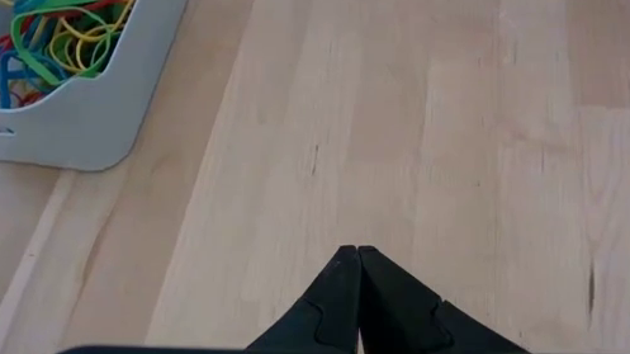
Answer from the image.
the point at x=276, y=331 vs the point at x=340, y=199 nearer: point at x=276, y=331
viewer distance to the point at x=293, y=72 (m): 0.30
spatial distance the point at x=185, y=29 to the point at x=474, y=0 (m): 0.22
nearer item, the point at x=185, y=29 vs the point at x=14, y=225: point at x=14, y=225
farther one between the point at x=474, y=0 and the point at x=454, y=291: point at x=474, y=0
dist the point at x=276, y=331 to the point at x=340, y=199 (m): 0.19
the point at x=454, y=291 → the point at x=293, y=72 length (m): 0.18
